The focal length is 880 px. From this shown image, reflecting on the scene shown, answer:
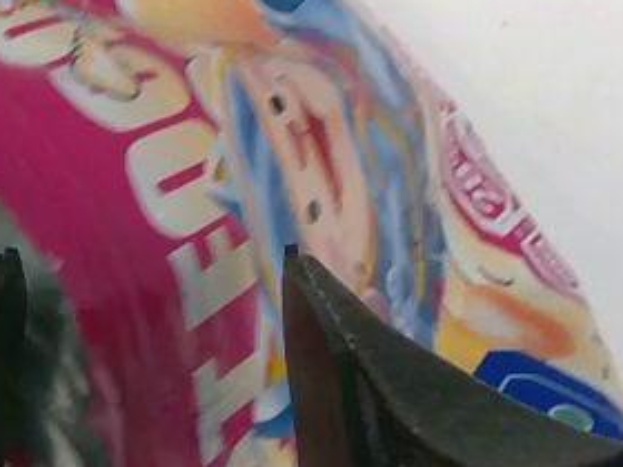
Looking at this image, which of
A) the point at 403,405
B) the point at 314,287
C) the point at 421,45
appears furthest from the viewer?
the point at 421,45

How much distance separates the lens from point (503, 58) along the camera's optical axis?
18.25 inches

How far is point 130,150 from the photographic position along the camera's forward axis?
0.524ft

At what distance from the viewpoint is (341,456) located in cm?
10.4

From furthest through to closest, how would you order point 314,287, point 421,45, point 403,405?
point 421,45, point 314,287, point 403,405

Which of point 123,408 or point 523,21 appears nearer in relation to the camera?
point 123,408

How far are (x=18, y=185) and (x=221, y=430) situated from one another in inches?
2.40

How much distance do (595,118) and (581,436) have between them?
0.413 meters

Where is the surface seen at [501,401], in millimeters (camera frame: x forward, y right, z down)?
(91, 18, 16)

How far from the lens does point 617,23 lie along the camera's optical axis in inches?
18.79

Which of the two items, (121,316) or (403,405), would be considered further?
(121,316)

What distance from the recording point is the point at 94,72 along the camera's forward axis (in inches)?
6.42

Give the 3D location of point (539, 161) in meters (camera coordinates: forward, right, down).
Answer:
(0.460, 0.114, -0.037)

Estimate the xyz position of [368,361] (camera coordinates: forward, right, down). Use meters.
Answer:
(0.100, 0.006, 0.014)

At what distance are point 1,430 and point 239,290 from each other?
0.190 ft

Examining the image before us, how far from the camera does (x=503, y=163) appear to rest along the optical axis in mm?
457

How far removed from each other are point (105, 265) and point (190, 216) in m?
0.023

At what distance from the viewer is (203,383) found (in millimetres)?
165

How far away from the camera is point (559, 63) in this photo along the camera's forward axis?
1.538 ft

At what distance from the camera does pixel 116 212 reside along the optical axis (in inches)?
6.01

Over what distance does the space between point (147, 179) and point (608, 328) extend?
0.349 m

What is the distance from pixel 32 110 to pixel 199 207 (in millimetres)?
37

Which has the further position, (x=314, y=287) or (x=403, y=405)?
(x=314, y=287)
